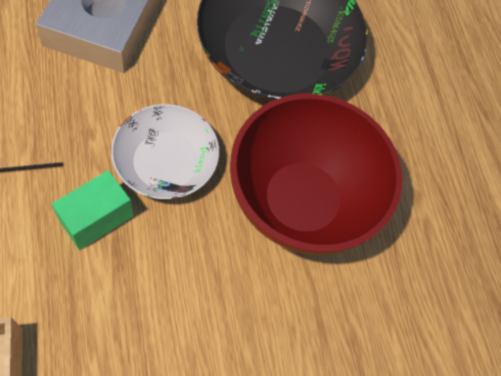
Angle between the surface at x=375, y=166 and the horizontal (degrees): 64 deg
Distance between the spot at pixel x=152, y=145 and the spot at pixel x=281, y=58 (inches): 6in
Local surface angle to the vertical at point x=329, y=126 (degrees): 28 deg
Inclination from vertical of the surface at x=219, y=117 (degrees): 90 deg
